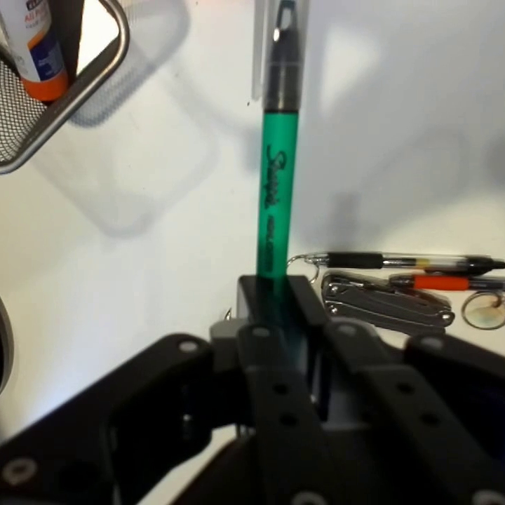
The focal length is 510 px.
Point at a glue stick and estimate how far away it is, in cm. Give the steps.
Location: (26, 19)
Edge pixels: (11, 53), (57, 41)
Size in pixels = sqrt((57 - 11)^2 + (53 - 41)^2) = 48 px
True size: about 2.5 cm
Distance = focal length * true size / size in pixels = 510 * 2.5 / 48 = 26.6 cm
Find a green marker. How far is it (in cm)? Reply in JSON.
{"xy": [281, 99], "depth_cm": 14.8}
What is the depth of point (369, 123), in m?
0.332
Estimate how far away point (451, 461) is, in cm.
7.7
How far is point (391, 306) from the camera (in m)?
0.373
